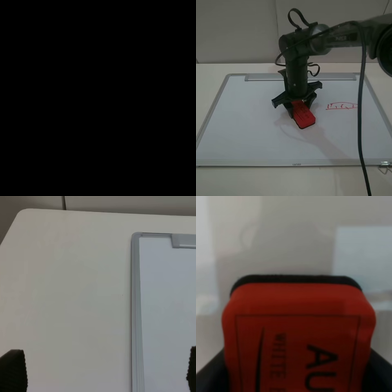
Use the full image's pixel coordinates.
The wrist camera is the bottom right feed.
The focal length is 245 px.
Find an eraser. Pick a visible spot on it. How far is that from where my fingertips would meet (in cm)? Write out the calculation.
Where the fingertips would meet: at (296, 358), depth: about 12.0 cm
Eraser: at (297, 347), depth: about 9.3 cm
Ahead = object depth - fingertip depth = 9.3 - 12.0 = -2.7 cm
Right of the fingertips: about 0.0 cm
Down from the fingertips: about -1.1 cm
Total distance = sqrt(ahead^2 + right^2 + down^2) = sqrt((-2.7)^2 + 0.0^2 + (-1.1)^2) = 2.9 cm
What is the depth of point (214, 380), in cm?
8.8
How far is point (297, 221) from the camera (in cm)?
9.9
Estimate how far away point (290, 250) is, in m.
0.104
